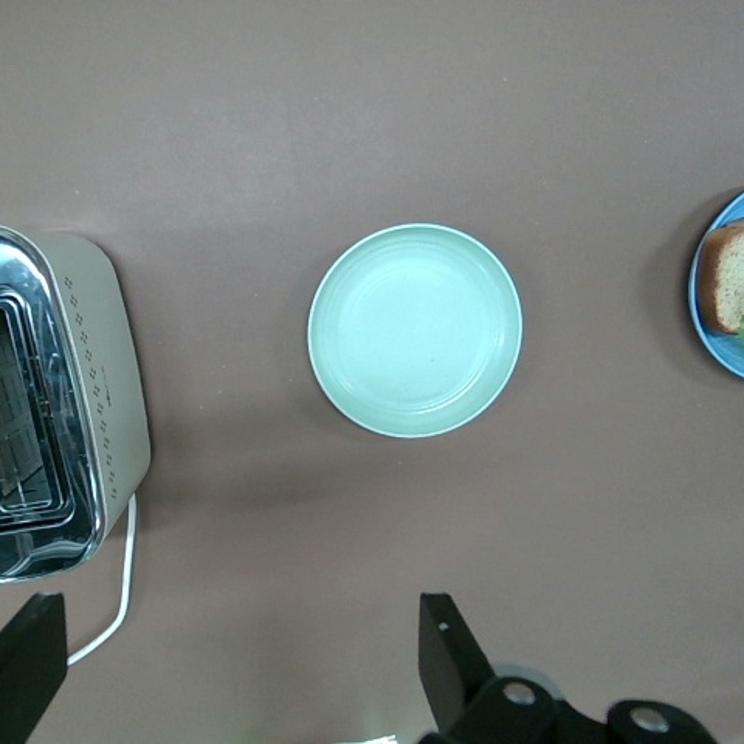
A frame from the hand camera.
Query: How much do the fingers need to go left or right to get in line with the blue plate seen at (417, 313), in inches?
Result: Maybe 5.4 inches to the right.
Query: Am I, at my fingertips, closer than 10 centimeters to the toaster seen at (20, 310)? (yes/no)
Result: no
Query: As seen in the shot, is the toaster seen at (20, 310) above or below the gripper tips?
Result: The toaster seen at (20, 310) appears above the gripper tips in the shot.
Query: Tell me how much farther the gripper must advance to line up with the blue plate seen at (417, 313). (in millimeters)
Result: That'd be 414 millimeters.
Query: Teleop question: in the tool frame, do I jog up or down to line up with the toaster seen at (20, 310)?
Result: It's up in the gripper's frame.
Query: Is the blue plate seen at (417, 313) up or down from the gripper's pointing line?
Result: Move the gripper up.
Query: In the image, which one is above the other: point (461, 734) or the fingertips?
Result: In the image, the fingertips are above point (461, 734).
